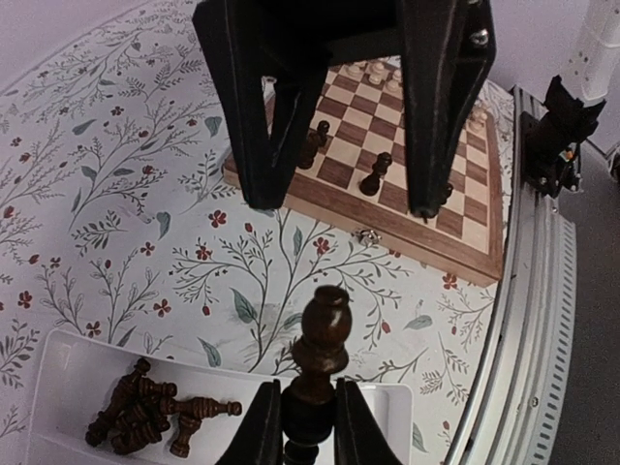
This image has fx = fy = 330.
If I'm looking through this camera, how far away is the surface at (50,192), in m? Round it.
Somewhere near 0.27 m.
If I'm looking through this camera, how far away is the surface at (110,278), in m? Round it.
Somewhere near 0.24 m.
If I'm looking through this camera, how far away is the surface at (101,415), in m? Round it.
Somewhere near 0.18 m.
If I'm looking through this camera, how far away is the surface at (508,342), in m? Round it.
Somewhere near 0.28 m.
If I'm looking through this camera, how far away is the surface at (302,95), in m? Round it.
Somewhere near 0.13 m.
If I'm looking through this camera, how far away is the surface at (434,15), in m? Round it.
Somewhere near 0.06 m.
